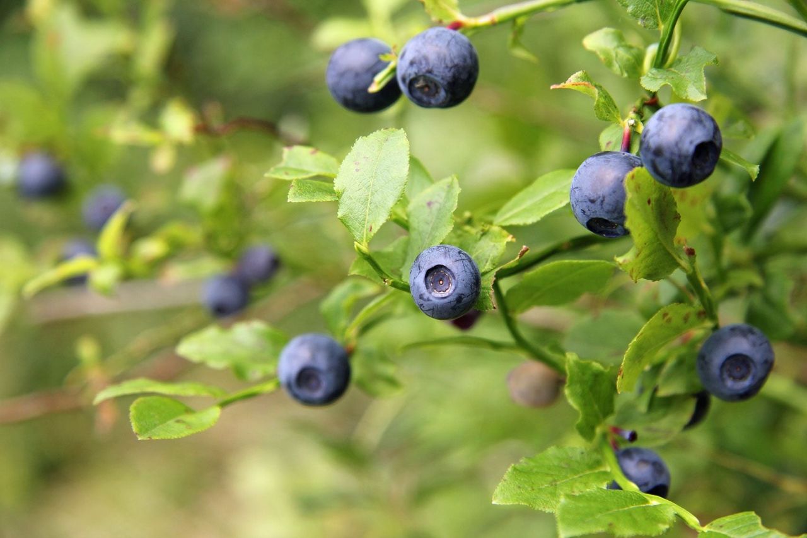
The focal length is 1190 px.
How much distance lies between the blueberry at (602, 192) and the blueberry cluster at (662, 157), point to point?

I'd say 6 mm.

How much distance lies between the green leaf at (157, 388) and the spot at pixel (325, 392), point to point?

I'd say 20 mm.

How much distance lies between the spot at pixel (241, 364) and the spot at pixel (308, 347), point to point?

I'd say 10 mm.

What is the depth value of the green leaf at (157, 388)?

I'd estimate 126 mm.

Quick one: depth of the blueberry at (602, 192)?

That's 107 mm.

Give the depth of the blueberry cluster at (662, 157) relative to the camera.

The blueberry cluster at (662, 157) sits about 104 mm away.

Tell me if the spot at pixel (610, 330) is nearer to the camera than 70 mm. True or false?

false

Tell me how far into the scene the spot at pixel (241, 364) sits, measured from the camera.

Estimated at 139 mm.

